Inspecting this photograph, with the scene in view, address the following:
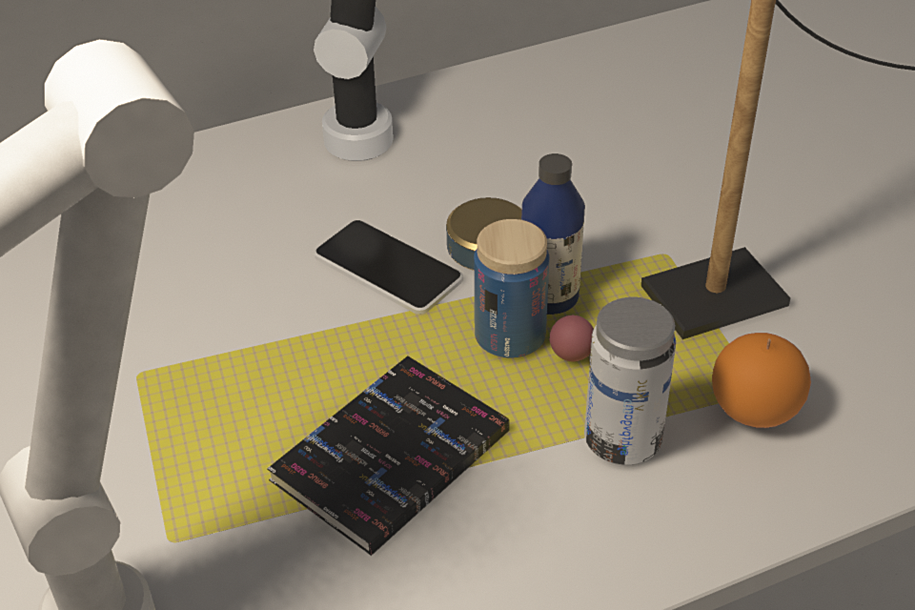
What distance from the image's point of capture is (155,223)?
4.460 ft

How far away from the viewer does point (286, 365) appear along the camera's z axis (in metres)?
1.204

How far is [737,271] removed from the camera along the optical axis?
4.166 feet

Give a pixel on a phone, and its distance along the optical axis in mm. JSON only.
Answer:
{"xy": [389, 266], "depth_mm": 1292}

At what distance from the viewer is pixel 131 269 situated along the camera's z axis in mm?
780

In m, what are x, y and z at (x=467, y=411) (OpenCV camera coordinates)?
(0.009, 0.094, 1.138)

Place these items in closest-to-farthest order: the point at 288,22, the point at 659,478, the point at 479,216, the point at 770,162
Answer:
1. the point at 659,478
2. the point at 479,216
3. the point at 770,162
4. the point at 288,22

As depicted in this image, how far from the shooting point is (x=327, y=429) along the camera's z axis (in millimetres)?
1124

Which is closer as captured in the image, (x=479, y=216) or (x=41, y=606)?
(x=41, y=606)

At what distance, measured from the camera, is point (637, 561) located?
103.8 cm

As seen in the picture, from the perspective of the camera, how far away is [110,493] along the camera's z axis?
1096 mm

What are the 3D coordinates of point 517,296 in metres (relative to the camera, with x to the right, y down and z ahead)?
(0.053, -0.007, 1.147)

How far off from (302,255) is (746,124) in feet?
1.536

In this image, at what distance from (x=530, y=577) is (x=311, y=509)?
0.632 ft

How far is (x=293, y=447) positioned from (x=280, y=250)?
0.283 m

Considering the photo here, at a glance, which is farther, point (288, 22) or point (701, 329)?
point (288, 22)

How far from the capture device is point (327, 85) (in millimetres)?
3119

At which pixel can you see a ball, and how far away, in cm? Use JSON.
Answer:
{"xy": [572, 337], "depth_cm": 117.3}

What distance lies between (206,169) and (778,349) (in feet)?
2.189
